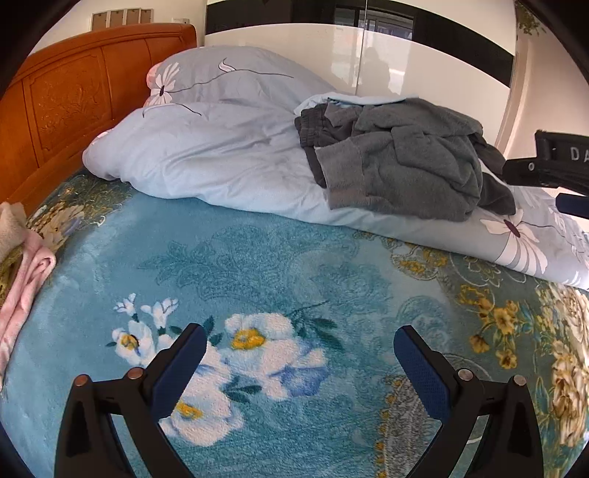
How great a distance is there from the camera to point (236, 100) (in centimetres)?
51.3

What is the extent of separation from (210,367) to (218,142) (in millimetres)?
340

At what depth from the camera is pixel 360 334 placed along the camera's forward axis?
199 millimetres

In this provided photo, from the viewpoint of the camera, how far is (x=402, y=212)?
0.854ft

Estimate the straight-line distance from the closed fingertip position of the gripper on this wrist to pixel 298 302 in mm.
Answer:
91

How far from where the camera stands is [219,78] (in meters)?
0.51

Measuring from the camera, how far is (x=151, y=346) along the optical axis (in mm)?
177

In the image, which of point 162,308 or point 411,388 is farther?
point 162,308

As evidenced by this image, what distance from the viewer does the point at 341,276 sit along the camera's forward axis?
0.24m

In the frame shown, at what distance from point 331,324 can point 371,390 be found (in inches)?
2.89

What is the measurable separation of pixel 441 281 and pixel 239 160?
0.34 metres

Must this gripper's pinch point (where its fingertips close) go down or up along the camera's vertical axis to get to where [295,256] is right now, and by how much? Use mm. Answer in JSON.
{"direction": "up", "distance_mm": 38}

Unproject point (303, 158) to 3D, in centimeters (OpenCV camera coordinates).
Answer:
(0.9, -17.2, 36.2)

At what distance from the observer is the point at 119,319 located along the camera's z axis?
0.622 feet

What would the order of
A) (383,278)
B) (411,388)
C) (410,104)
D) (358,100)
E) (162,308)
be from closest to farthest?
(411,388) → (162,308) → (383,278) → (410,104) → (358,100)

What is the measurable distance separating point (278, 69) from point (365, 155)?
0.52 m

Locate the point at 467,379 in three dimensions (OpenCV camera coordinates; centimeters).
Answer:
(6.2, 4.4, 5.6)

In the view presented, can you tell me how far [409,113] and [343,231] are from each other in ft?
0.88

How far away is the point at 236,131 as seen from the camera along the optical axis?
0.35 metres

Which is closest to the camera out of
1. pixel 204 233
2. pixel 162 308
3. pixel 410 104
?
pixel 162 308

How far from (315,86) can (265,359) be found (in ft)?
2.53

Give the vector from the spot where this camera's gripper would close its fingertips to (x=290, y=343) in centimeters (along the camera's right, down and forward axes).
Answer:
(-0.6, 4.0, 6.1)

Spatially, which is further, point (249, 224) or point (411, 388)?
point (249, 224)

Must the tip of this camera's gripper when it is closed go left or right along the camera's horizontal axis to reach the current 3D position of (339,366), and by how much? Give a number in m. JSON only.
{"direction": "right", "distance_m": 0.036}

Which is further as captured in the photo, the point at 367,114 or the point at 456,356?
the point at 367,114

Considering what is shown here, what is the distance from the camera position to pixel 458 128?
0.25 m

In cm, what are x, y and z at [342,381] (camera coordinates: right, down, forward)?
(3.8, 10.3, 16.7)
